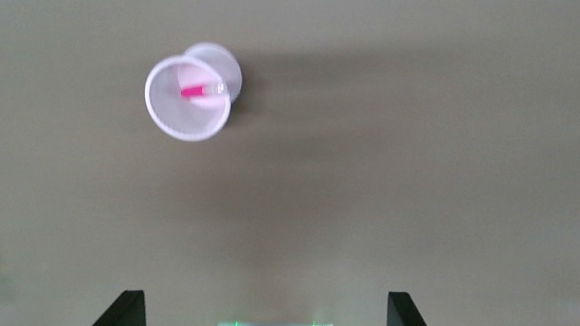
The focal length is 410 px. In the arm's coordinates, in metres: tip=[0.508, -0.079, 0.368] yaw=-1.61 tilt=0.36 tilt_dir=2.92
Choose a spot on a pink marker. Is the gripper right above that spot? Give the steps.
Pink marker: pixel (198, 92)
Where the gripper would land: (305, 63)
Gap right in the picture ~ -0.135 m
Gap up in the picture ~ -0.034 m
Picture right, in the arm's axes = (cos(yaw), sin(yaw)) = (cos(-1.61), sin(-1.61)) = (-0.039, -0.999)
Picture up, in the arm's axes = (-sin(yaw), cos(yaw)) = (0.999, -0.039)
Move = gap right * picture right + gap up * picture up = -0.135 * (-0.039, -0.999) + (-0.034) * (0.999, -0.039) = (-0.029, 0.136) m
Goal = tip + move = (0.508, -0.079) + (-0.029, 0.136) = (0.479, 0.057) m
Length of the move = sqrt((-0.029)**2 + 0.136**2) = 0.139 m
Lined up (within 0.02 m)? 0.139 >= 0.02, so no
